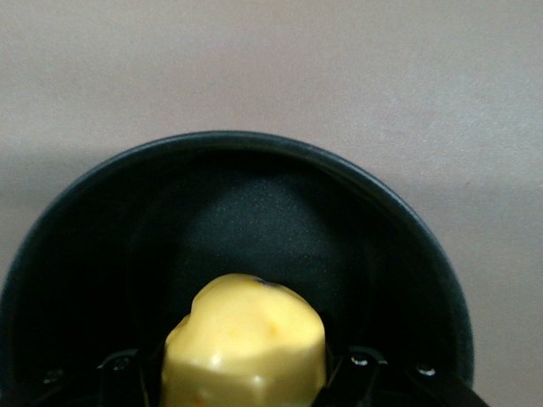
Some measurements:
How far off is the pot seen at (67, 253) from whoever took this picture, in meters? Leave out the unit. 0.135
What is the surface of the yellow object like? Smooth, shiny and lumpy
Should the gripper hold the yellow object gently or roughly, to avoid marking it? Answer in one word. Gently
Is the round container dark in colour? Yes, the round container is a dark, nearly black colour.
